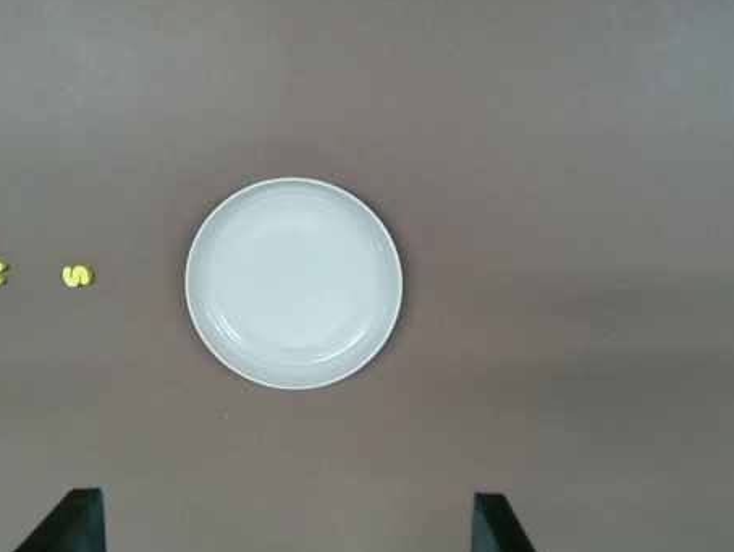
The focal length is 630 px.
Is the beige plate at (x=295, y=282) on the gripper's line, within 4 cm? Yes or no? Yes.
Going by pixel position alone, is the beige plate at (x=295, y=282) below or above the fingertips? Above.
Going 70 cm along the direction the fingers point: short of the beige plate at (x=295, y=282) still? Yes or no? No.
